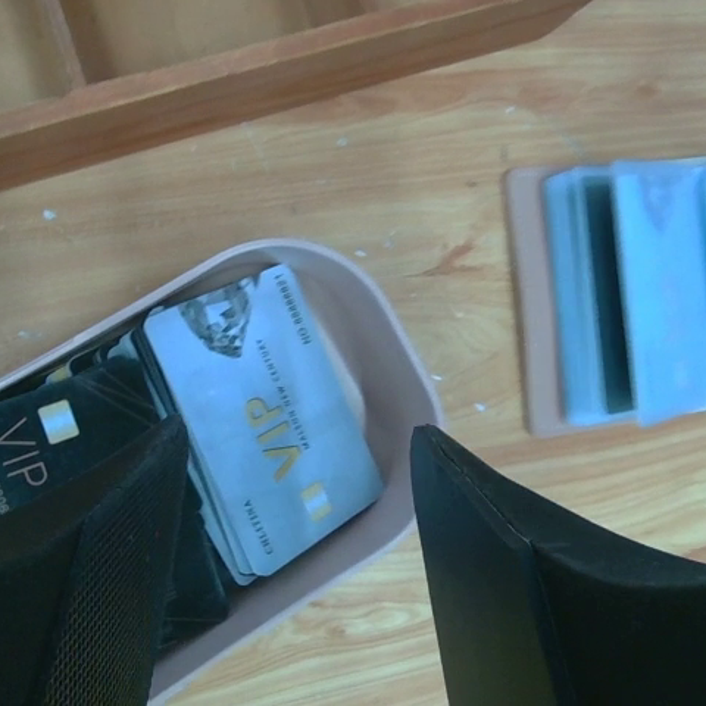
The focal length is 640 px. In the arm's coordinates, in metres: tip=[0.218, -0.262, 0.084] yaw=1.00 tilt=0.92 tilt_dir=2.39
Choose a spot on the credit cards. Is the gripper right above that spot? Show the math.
Credit cards: pixel (256, 391)
Where the gripper would land: (265, 422)
Error right in the image ≈ -0.002 m
Error up in the image ≈ 0.009 m
Image right, in the arm's axes = (cos(yaw), sin(yaw)) = (cos(1.00), sin(1.00)) = (0.540, 0.841)
Image up, in the arm's axes = (-sin(yaw), cos(yaw)) = (-0.841, 0.540)
Move = error right × image right + error up × image up = -0.002 × (0.540, 0.841) + 0.009 × (-0.841, 0.540) = (-0.009, 0.003) m
New position = tip + move = (0.218, -0.262) + (-0.009, 0.003) = (0.209, -0.259) m
Length of the move = √((-0.009)² + 0.003²) = 0.009 m
Lined up (within 0.02 m)? 0.009 < 0.02, so yes
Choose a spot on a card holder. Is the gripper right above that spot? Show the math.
Card holder: pixel (696, 280)
Where the gripper would land: (265, 422)
Error right in the image ≈ 0.170 m
Error up in the image ≈ 0.055 m
Image right, in the arm's axes = (cos(yaw), sin(yaw)) = (cos(1.00), sin(1.00)) = (0.540, 0.841)
Image up, in the arm's axes = (-sin(yaw), cos(yaw)) = (-0.841, 0.540)
Move = error right × image right + error up × image up = 0.170 × (0.540, 0.841) + 0.055 × (-0.841, 0.540) = (0.046, 0.173) m
New position = tip + move = (0.218, -0.262) + (0.046, 0.173) = (0.264, -0.089) m
Length of the move = √(0.046² + 0.173²) = 0.179 m
Lined up (within 0.02 m)? 0.179 ≥ 0.02, so no
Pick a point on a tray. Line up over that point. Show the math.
Tray: pixel (408, 361)
Where the gripper would land: (265, 422)
Error right in the image ≈ 0.043 m
Error up in the image ≈ 0.020 m
Image right, in the arm's axes = (cos(yaw), sin(yaw)) = (cos(1.00), sin(1.00)) = (0.540, 0.841)
Image up, in the arm's axes = (-sin(yaw), cos(yaw)) = (-0.841, 0.540)
Move = error right × image right + error up × image up = 0.043 × (0.540, 0.841) + 0.020 × (-0.841, 0.540) = (0.006, 0.047) m
New position = tip + move = (0.218, -0.262) + (0.006, 0.047) = (0.224, -0.215) m
Length of the move = √(0.006² + 0.047²) = 0.047 m
Lined up before the move (within 0.02 m)? 0.047 ≥ 0.02, so no
